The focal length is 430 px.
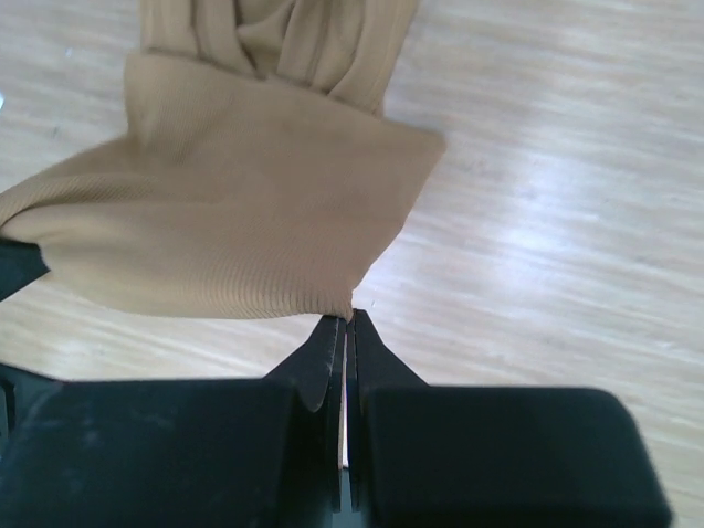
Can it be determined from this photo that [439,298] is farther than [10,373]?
No

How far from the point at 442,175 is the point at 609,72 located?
10.5 cm

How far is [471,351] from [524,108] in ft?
0.53

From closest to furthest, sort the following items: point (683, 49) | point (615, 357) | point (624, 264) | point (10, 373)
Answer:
point (683, 49) → point (624, 264) → point (615, 357) → point (10, 373)

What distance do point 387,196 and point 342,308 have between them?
5.16 inches

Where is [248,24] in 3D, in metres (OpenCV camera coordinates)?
(-0.061, -0.141, 0.253)

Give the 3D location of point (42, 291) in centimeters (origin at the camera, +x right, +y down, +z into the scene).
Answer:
(-24.9, 2.2, 34.6)

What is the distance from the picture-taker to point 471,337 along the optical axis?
300 millimetres

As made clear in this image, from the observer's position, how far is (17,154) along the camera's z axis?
311 mm

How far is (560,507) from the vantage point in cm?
2.9

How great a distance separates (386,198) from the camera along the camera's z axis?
0.831 feet

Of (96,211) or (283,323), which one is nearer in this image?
(96,211)

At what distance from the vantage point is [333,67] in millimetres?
253

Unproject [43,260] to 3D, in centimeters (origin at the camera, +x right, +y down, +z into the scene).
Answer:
(-13.7, -0.2, 19.1)

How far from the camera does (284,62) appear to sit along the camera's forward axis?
0.839 feet

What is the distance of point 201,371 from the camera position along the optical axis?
346 millimetres

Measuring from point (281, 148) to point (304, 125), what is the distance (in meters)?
0.02

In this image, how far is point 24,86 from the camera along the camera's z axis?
0.961 feet

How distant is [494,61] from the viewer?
9.53 inches

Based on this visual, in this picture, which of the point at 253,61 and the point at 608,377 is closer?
the point at 253,61

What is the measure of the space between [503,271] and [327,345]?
8.12 inches

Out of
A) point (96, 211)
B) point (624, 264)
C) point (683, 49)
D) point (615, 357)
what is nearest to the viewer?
point (96, 211)

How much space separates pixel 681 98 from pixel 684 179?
45 mm
